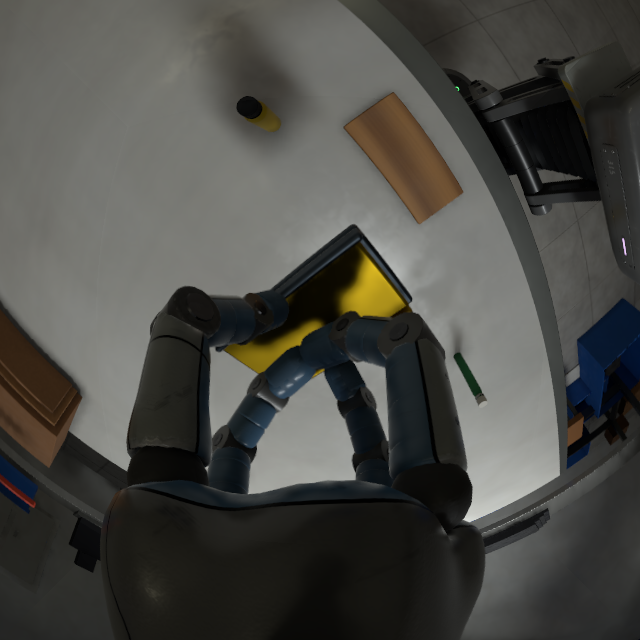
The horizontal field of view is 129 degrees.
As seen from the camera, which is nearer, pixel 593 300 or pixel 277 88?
pixel 277 88

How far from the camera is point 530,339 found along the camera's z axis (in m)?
0.460

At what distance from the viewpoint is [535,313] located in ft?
1.404

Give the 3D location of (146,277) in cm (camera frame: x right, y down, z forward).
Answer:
(-27.5, -6.7, 39.1)

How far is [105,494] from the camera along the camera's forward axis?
2.763 metres

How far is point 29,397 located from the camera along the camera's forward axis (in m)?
0.398

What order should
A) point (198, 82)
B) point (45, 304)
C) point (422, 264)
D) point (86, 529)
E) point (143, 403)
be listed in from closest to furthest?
point (143, 403) → point (198, 82) → point (422, 264) → point (45, 304) → point (86, 529)

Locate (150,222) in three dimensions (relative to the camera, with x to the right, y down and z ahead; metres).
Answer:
(-0.245, -0.141, 0.345)

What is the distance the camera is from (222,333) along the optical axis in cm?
7.6

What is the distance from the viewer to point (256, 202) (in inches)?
13.37

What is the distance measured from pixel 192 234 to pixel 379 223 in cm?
25.7

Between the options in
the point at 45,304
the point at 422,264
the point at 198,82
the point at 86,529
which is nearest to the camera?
the point at 198,82

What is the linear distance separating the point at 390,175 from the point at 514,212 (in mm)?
217

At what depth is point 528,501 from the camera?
3139 mm

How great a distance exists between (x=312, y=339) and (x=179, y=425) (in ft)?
0.219

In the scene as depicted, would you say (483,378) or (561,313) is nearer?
(483,378)

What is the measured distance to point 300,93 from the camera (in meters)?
0.265

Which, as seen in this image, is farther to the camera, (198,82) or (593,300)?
(593,300)

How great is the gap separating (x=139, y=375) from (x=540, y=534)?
17.805 feet

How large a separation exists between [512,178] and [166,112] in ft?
4.659

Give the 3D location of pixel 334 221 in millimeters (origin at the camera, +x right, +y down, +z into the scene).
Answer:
(19, -128, 354)

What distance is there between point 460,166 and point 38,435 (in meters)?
1.057

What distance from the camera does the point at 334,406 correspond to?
0.541 metres
